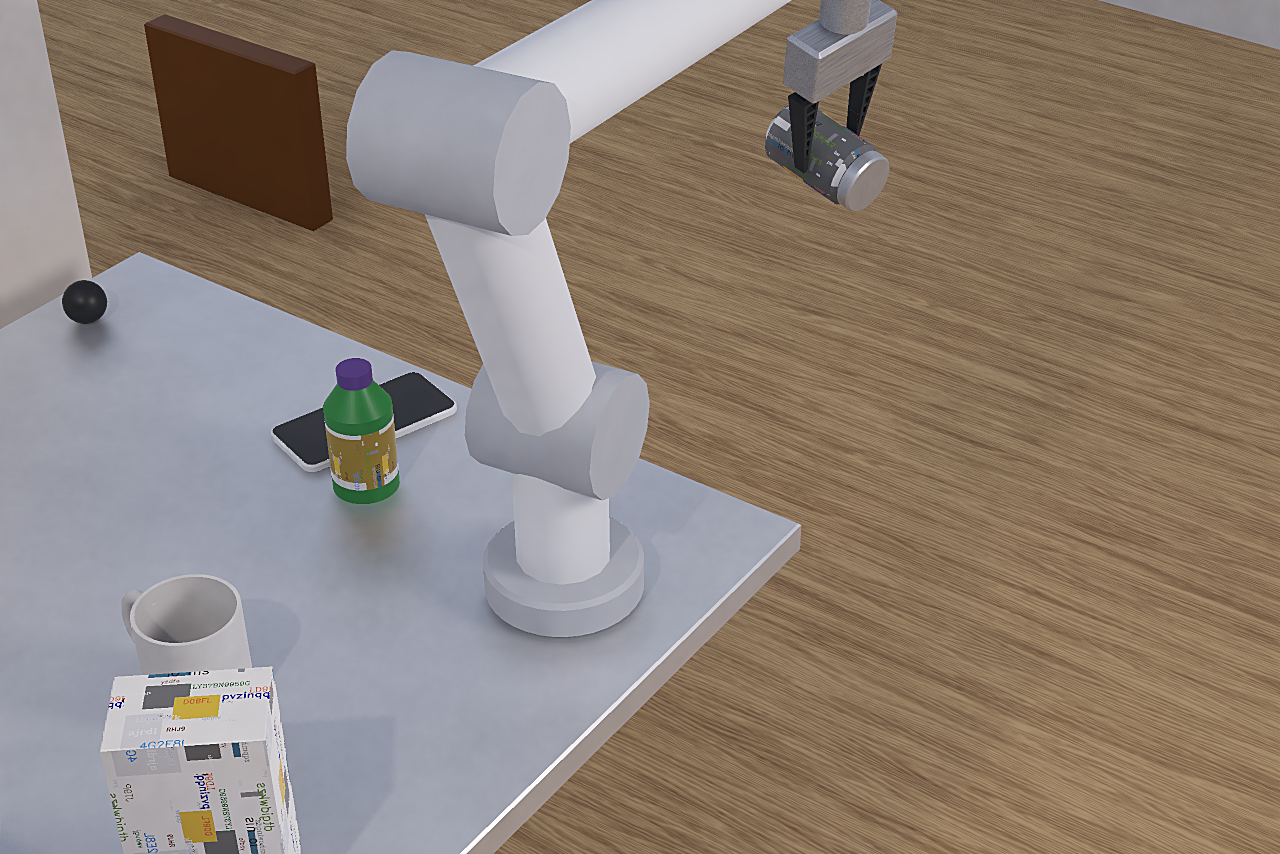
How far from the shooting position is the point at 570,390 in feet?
4.572

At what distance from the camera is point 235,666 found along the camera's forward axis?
1.416 m

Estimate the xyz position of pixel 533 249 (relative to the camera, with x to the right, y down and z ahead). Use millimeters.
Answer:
(-71, -118, 1277)

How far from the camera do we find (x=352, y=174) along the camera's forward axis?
1.219 meters

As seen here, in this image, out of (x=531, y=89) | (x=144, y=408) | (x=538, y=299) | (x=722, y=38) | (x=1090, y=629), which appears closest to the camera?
(x=531, y=89)

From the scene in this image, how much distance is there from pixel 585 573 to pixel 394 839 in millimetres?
274

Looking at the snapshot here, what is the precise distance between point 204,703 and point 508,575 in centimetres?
35.9

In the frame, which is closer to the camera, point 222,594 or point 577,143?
point 222,594

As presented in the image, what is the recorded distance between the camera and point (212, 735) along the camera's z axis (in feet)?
3.915

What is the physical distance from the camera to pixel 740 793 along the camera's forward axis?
2607 mm

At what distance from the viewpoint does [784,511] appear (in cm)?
311.1

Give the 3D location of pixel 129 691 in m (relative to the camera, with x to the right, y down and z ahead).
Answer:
(-0.324, 0.168, 1.226)

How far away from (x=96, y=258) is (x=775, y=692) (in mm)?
1769

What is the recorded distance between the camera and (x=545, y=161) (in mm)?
1222

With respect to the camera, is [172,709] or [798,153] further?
[798,153]

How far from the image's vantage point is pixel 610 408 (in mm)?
1420

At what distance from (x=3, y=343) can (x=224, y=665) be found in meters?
0.619
